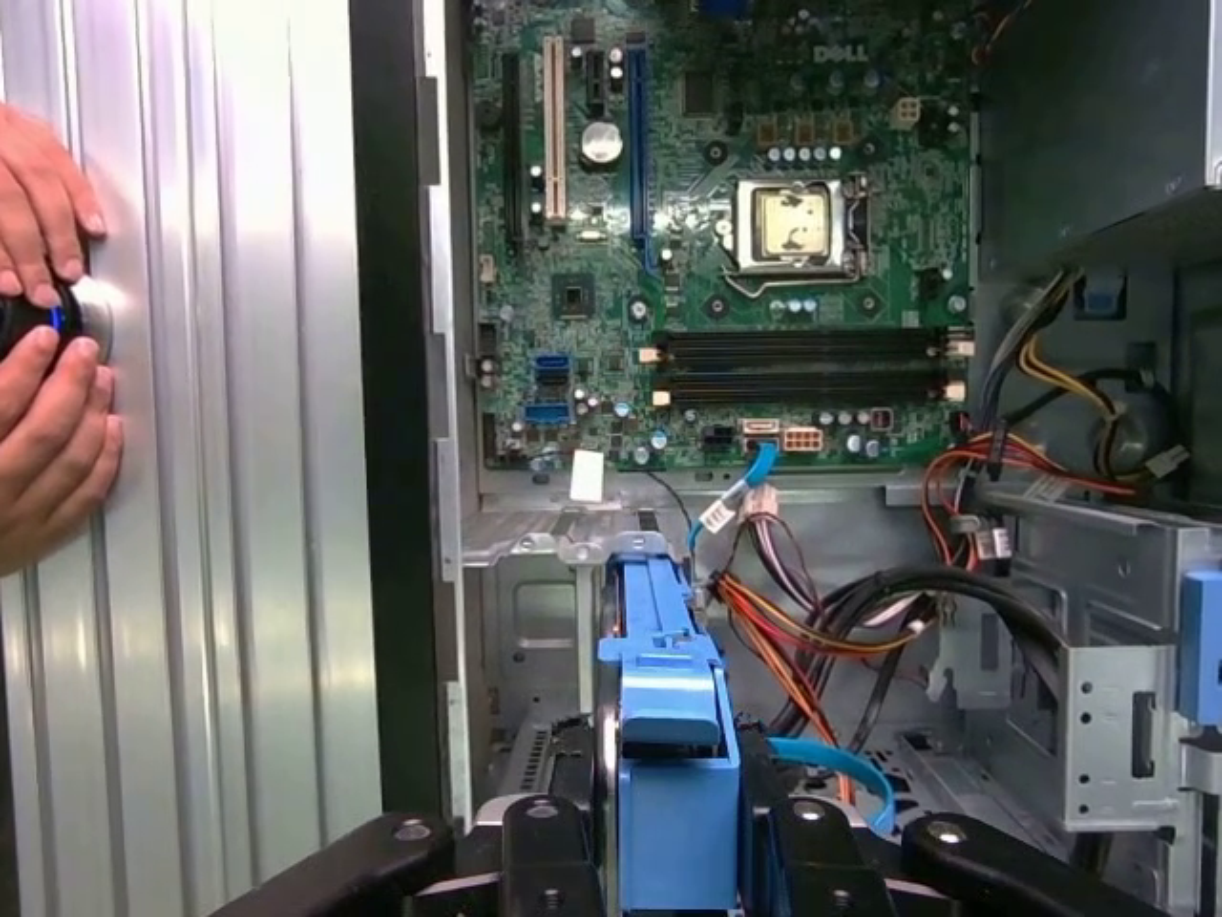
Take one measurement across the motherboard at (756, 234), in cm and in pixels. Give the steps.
True span ≈ 24.6 cm
Opposite edges: (476, 234), (970, 234)
Apparent span = 970 - 476 = 494 px
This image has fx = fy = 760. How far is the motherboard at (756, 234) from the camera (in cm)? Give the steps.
Depth = focal length * true span / apparent span = 760 * 24.6 / 494 = 37.8 cm
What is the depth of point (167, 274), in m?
0.401
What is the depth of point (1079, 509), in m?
0.282
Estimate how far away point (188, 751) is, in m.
0.417
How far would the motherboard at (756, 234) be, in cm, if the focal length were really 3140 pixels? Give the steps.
Depth = focal length * true span / apparent span = 3140 * 24.6 / 494 = 156.4 cm
